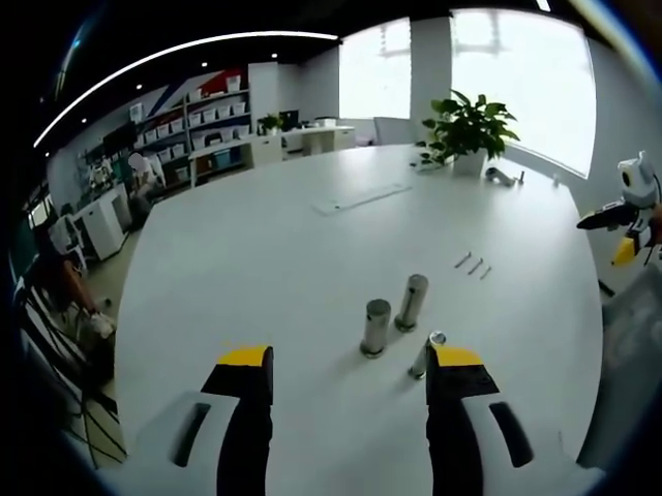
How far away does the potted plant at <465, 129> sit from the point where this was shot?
26.0 inches
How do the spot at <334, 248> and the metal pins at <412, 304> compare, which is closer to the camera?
the metal pins at <412, 304>
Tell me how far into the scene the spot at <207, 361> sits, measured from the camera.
6.9 inches
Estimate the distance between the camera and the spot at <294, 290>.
10.5 inches
